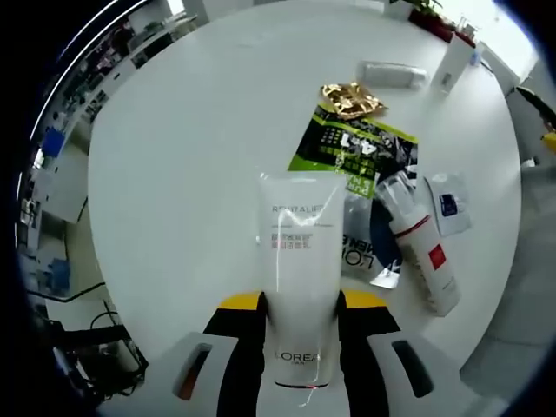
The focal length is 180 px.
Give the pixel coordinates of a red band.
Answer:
[413, 228]

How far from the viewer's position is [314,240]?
87mm

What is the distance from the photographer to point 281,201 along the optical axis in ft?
0.285

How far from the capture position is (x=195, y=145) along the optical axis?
0.571ft

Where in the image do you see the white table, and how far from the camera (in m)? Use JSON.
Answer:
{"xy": [175, 157], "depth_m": 0.173}

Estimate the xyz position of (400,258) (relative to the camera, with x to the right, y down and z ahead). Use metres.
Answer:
(0.085, 0.036, 0.130)

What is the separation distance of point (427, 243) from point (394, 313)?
0.065 meters

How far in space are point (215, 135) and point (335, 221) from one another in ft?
0.543

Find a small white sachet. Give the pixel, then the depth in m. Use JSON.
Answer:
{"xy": [452, 204], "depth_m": 0.140}

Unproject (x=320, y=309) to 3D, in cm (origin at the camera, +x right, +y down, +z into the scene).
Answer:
(1.4, 5.4, 9.3)

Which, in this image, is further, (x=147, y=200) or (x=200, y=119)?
(x=200, y=119)

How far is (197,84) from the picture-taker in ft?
0.692

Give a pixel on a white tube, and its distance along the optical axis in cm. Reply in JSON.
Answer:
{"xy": [395, 74], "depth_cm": 16.6}

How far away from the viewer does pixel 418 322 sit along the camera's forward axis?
0.117 meters

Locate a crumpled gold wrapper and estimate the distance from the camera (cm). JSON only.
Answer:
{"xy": [351, 99], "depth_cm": 17.5}

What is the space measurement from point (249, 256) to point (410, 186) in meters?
0.156

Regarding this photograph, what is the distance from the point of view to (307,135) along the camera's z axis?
0.162 meters

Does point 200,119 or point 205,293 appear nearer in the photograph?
point 205,293

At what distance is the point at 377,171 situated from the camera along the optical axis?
0.491 feet

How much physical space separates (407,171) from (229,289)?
193 mm

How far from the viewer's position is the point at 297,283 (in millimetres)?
92

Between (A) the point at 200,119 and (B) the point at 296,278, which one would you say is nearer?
(B) the point at 296,278

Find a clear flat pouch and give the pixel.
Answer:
(370,248)
